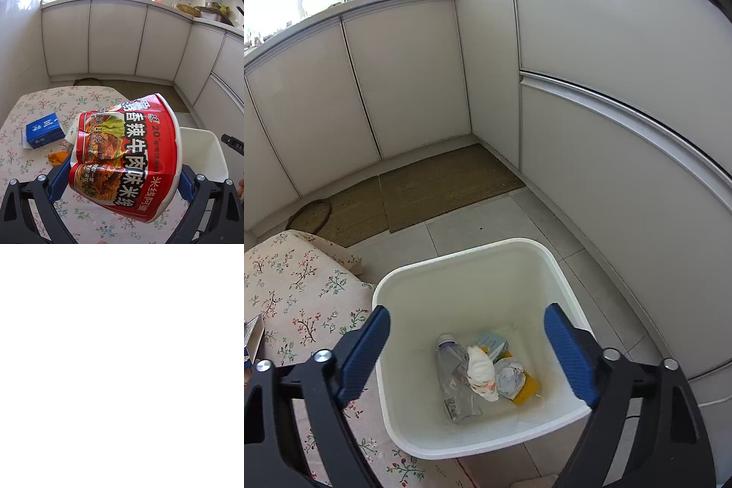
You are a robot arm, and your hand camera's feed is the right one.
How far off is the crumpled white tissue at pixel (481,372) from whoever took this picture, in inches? 12.8 in
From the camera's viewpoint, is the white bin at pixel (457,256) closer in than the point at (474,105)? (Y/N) Y
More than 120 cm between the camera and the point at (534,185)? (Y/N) N
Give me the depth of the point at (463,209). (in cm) 73.6 cm
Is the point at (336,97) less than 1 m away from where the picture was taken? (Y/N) Y
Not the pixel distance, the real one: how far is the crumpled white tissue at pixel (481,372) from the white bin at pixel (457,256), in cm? 19.6 cm
